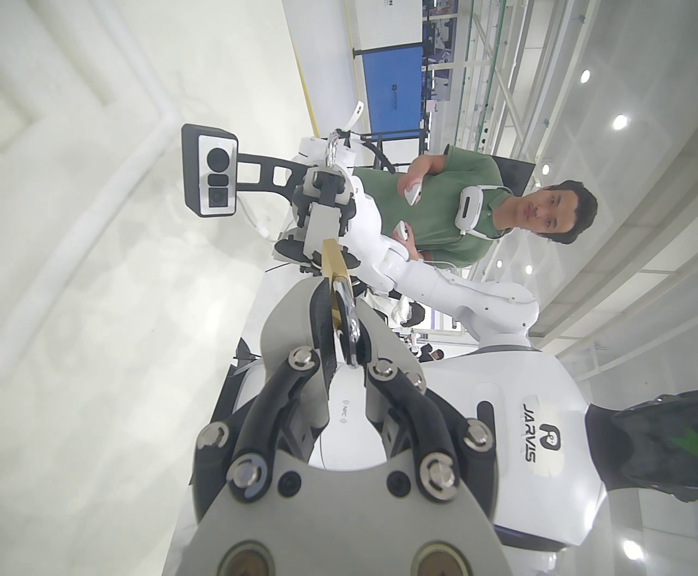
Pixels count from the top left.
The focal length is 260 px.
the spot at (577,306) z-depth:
12.2 ft
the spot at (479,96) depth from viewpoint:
14.3 ft
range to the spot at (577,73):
10.4 ft
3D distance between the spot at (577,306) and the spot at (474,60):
14.0 ft
